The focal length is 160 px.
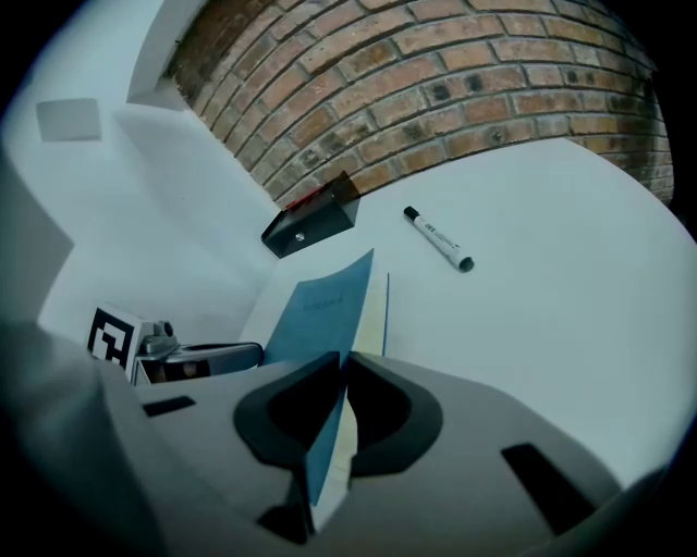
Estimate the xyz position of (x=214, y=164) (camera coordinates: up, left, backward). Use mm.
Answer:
(291, 353, -316)

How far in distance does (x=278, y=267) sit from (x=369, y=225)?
26.1 centimetres

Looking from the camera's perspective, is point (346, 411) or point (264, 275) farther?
point (264, 275)

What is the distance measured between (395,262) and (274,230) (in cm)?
32.7

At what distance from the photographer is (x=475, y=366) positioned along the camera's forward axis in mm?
97

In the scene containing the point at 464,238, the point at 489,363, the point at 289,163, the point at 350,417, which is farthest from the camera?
the point at 289,163

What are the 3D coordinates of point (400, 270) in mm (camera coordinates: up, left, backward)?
(5, -64, -194)

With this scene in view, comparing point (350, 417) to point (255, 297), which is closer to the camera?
point (350, 417)

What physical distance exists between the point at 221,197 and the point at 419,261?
0.469 m

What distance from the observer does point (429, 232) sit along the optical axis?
0.186 metres

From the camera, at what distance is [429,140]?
27.1cm

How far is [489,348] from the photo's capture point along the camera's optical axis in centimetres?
9.7

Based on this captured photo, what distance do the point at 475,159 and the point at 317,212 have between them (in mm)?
352

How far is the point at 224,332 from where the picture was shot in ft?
1.133

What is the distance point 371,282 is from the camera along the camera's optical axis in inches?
8.21

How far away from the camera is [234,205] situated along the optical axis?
1.195 feet

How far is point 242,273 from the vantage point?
381 millimetres

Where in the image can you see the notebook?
(321,308)
